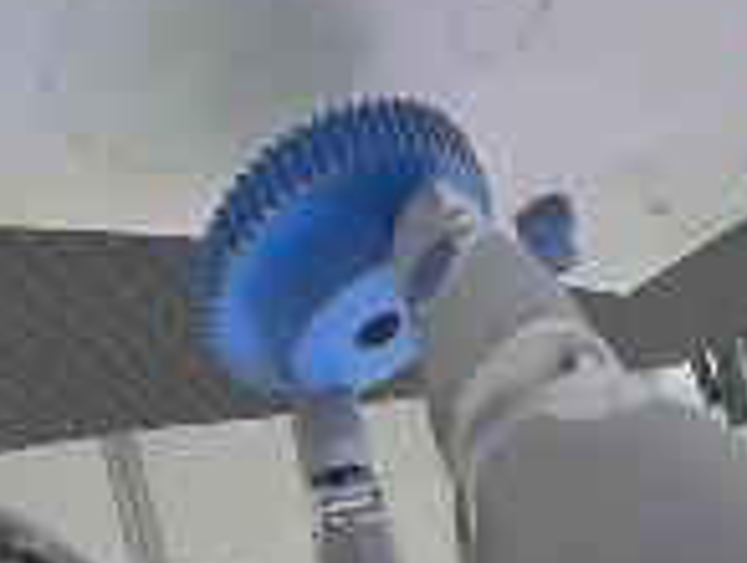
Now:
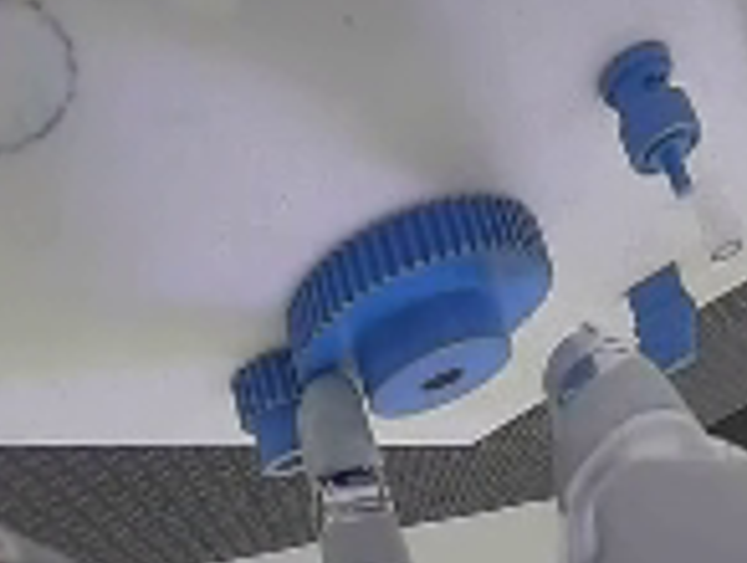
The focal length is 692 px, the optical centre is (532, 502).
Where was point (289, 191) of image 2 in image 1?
[601, 87]
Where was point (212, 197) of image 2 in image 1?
[564, 88]
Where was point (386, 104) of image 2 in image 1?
[664, 41]
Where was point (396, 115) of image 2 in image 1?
[667, 47]
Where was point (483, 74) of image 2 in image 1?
[714, 25]
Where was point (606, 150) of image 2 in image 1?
out of view
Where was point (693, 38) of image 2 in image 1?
out of view
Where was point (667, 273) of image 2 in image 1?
out of view
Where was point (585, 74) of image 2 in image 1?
out of view
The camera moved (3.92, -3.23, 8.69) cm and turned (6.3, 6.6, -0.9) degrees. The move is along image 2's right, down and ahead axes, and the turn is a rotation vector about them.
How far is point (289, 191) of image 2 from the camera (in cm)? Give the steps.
In image 1: (601, 87)
Lens distortion: too large to triangulate
Depth by eye ≈ 10.6 cm
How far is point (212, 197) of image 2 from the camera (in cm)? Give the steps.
In image 1: (564, 88)
Lens distortion: too large to triangulate
Depth by eye ≈ 9.8 cm
